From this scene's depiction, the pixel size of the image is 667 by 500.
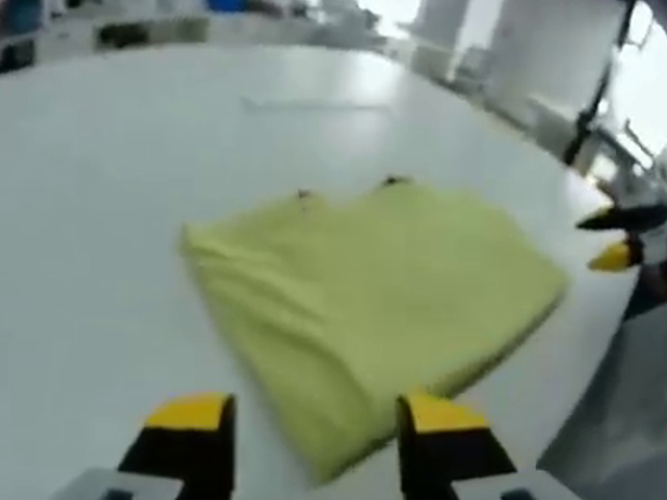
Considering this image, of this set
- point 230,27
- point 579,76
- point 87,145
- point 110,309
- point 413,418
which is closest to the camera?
point 413,418

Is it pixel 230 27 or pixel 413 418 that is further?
pixel 230 27

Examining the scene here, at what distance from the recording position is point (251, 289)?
233 mm

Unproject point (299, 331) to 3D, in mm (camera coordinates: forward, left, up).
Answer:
(214, 21, -51)

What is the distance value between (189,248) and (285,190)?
0.130m

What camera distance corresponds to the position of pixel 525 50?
3498mm

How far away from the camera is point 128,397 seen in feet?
0.529

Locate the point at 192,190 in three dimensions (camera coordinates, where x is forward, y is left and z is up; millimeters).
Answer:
(319, 137, 58)

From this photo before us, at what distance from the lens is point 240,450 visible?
159mm

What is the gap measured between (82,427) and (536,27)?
16.806ft

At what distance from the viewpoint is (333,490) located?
0.152 metres

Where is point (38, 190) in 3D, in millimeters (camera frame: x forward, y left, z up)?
(266, 307, 63)

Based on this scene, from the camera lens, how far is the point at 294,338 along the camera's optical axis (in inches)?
8.37

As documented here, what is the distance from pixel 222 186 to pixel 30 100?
0.517m

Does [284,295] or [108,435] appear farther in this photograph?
[284,295]

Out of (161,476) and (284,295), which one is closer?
(161,476)

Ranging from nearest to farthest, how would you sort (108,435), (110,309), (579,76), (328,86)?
(108,435), (110,309), (328,86), (579,76)

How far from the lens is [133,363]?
0.178 metres

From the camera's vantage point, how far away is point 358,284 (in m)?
0.270

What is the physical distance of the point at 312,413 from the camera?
17.6 centimetres

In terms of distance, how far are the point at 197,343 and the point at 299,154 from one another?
0.285 metres

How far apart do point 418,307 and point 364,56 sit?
1161 mm

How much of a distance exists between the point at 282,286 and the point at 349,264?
6.6 cm
